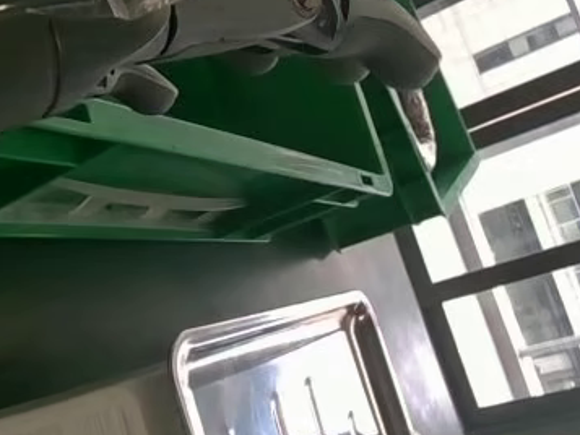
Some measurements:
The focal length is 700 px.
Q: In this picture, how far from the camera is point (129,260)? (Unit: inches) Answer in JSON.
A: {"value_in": 16.1}
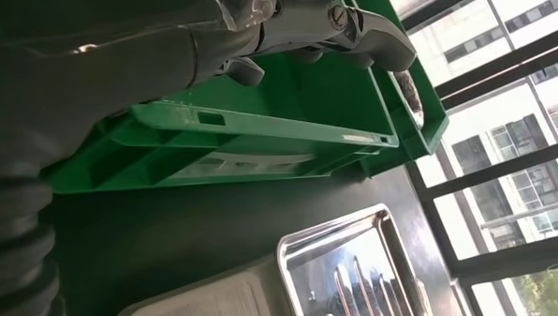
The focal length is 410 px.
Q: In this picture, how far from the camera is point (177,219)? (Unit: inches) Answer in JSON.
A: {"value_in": 13.3}
